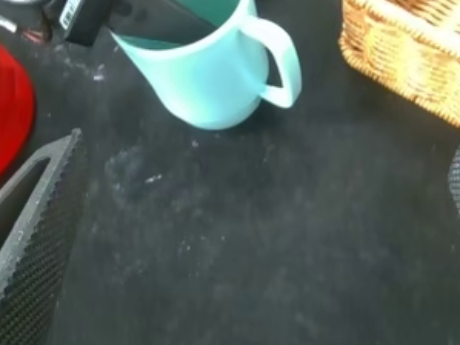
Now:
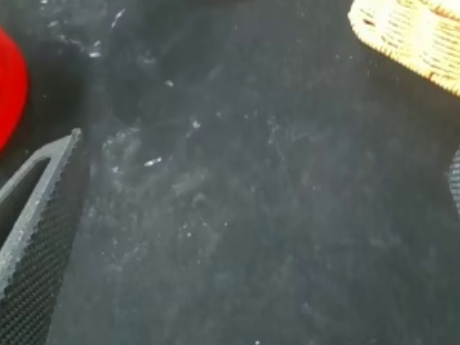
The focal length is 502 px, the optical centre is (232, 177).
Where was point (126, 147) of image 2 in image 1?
[128, 165]
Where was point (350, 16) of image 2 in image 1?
[339, 42]
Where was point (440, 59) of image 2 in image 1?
[423, 83]
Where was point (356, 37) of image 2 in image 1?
[345, 62]
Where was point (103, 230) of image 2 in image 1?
[106, 244]
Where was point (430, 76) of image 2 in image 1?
[414, 99]
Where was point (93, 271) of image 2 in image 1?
[95, 284]
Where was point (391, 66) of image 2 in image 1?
[378, 90]
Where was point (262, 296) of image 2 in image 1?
[257, 306]
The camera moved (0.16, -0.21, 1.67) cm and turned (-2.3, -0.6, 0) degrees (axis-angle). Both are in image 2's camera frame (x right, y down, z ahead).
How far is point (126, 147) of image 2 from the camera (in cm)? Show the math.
In image 1: (128, 165)
Lens distortion: small
Without the rotation = (128, 165) rotated by (2.3, 0.6, 0) degrees = (133, 145)
Disparity in x = 133 − 126 = 7 px, too small to triangulate
Depth ≈ 32.7 cm
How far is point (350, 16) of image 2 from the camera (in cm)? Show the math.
In image 1: (339, 42)
Lens distortion: small
Without the rotation = (339, 42) rotated by (2.3, 0.6, 0) degrees = (346, 20)
Disparity in x = 346 − 350 = -4 px, too small to triangulate
Depth ≈ 31.8 cm
